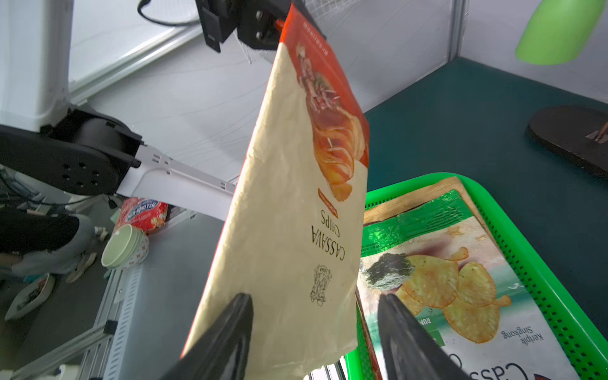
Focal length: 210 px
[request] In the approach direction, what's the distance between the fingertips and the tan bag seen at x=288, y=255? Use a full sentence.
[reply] Along where the gripper points, the separation between its tips and the tan bag seen at x=288, y=255 is 1.0 in.
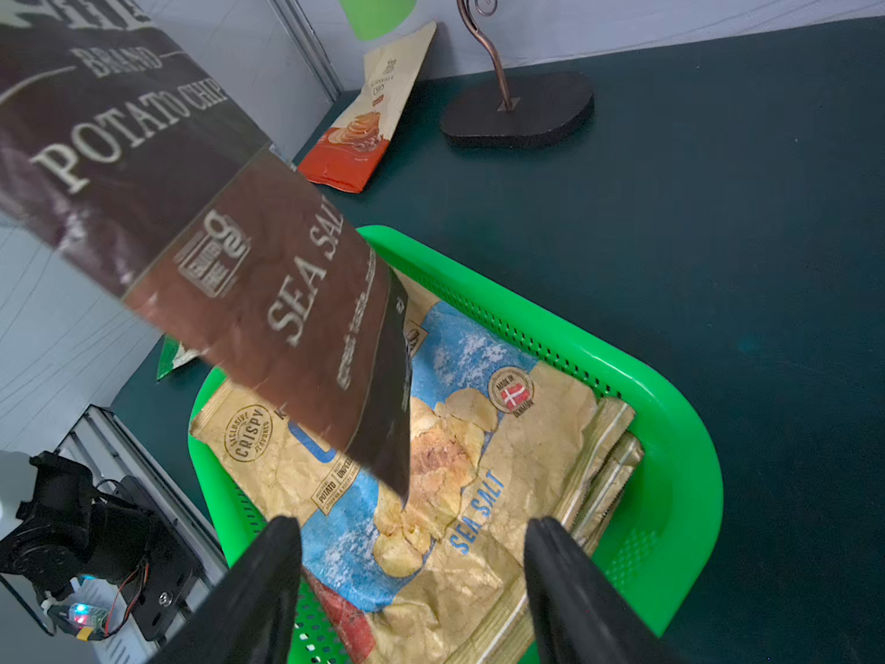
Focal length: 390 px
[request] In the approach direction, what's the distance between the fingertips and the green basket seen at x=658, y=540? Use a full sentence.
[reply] Along where the gripper points, the separation between its tips and the green basket seen at x=658, y=540 is 2.7 in.
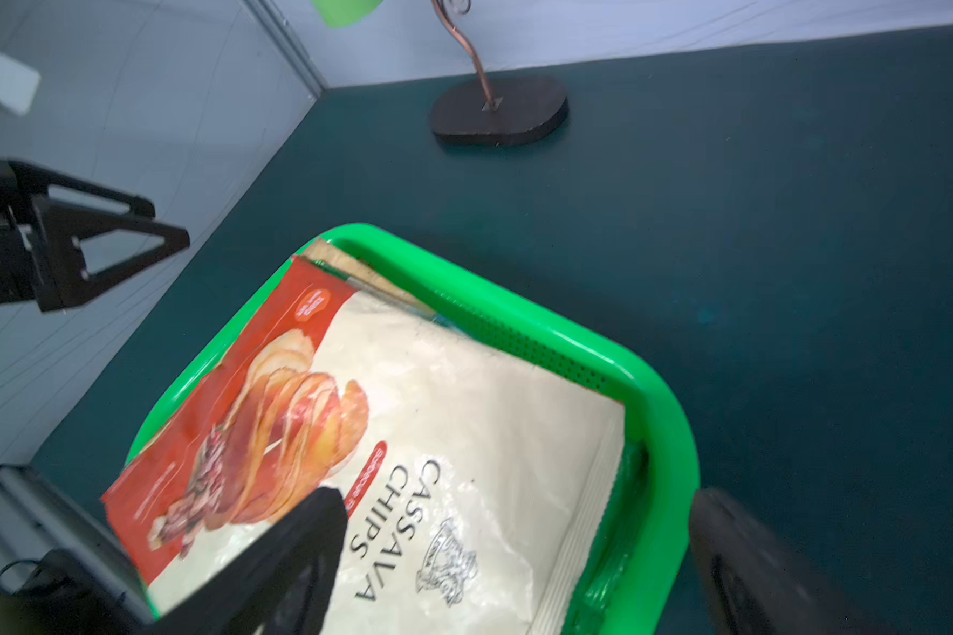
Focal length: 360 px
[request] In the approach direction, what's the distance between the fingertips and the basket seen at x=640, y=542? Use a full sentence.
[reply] Along where the gripper points, the separation between its tips and the basket seen at x=640, y=542 is 2.1 in.
